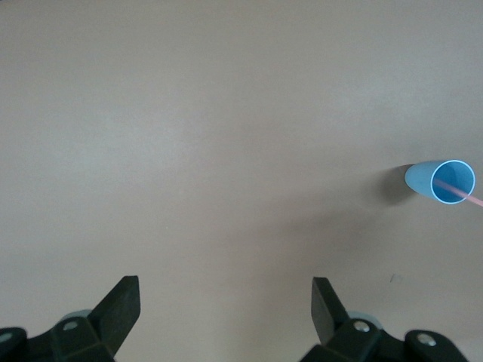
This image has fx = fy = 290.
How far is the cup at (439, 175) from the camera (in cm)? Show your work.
Real span ~ 7.6 cm
Edge pixels: (439, 161), (439, 201)
Span in pixels = 201 - 161 = 40 px
Distance from the camera = focal length * real span / span in pixels = 290 * 7.6 / 40 = 55.1 cm
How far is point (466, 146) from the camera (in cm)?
60.8
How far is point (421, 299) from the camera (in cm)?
64.4
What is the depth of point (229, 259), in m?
0.62
